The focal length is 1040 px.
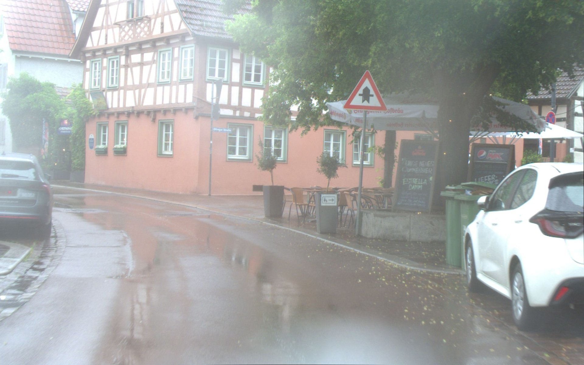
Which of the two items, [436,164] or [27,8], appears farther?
[27,8]

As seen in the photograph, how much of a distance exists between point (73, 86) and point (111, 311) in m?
39.3

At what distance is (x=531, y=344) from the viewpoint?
344 inches

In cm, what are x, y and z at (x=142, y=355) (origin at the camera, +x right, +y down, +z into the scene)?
(-113, 135, 798)

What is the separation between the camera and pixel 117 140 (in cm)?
4144

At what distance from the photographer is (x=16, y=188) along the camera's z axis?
17328 mm

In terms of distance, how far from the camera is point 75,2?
51.7 metres

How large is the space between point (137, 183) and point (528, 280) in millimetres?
31323

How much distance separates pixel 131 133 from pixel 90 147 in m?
3.26

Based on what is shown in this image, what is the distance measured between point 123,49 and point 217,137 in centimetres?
697

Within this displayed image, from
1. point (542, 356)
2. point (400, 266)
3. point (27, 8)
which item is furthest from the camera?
point (27, 8)

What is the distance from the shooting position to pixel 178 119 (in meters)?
37.2

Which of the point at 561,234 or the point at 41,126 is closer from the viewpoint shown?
the point at 561,234

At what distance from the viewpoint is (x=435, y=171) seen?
18745 mm

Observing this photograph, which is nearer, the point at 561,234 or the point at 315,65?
the point at 561,234

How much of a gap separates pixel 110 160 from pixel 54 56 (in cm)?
1026

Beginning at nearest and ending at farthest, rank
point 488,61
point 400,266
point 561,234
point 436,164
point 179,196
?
1. point 561,234
2. point 400,266
3. point 488,61
4. point 436,164
5. point 179,196

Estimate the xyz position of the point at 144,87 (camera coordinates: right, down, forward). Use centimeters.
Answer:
(-546, -341, 3898)

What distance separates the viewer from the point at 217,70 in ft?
117

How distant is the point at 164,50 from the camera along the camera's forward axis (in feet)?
124

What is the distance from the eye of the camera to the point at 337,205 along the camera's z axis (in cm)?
1973

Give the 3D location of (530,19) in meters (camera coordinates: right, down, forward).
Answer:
(3.35, -2.22, 14.55)

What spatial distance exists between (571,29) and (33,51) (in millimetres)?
37548
